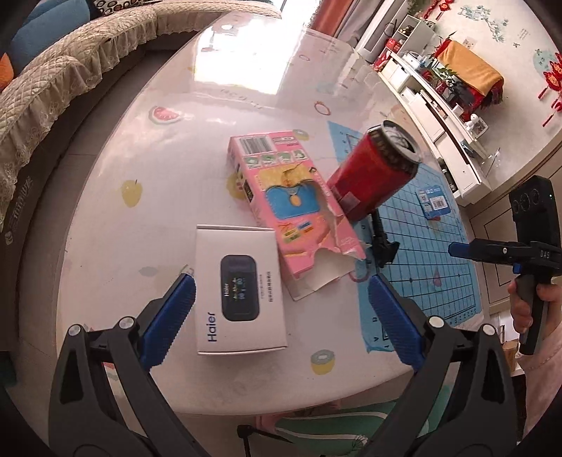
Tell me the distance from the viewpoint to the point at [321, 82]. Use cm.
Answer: Approx. 43.1 cm.
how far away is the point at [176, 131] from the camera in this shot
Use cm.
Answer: Approx. 23.2 cm.
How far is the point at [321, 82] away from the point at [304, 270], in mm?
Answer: Approx. 450 mm.
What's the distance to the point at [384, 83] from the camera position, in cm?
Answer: Approx. 66.7 cm.
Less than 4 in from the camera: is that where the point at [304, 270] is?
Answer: No.
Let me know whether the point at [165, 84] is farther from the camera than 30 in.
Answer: No.
